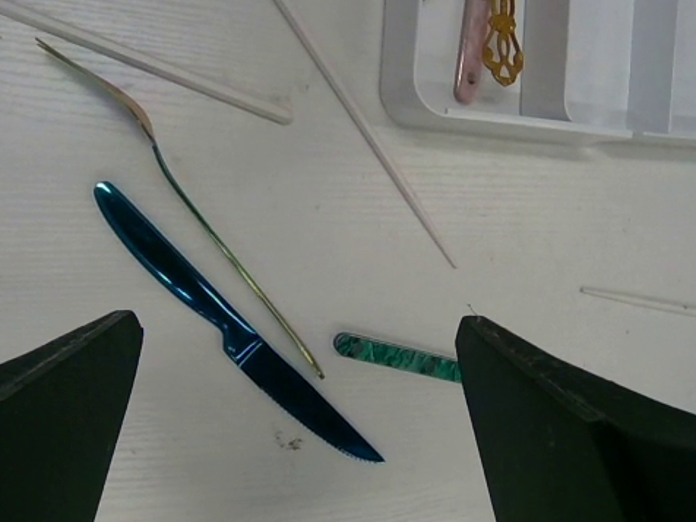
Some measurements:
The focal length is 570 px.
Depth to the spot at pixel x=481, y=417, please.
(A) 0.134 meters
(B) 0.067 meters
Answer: A
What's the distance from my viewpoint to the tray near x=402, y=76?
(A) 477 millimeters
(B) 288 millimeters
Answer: B
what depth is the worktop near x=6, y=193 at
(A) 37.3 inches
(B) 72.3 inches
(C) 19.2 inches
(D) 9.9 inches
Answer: D
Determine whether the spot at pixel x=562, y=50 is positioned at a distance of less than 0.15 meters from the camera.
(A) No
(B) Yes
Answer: A
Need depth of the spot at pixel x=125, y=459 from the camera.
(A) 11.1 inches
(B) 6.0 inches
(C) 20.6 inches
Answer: A
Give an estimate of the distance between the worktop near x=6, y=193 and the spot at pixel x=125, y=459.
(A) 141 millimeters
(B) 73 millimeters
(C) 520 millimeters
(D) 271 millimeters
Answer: A
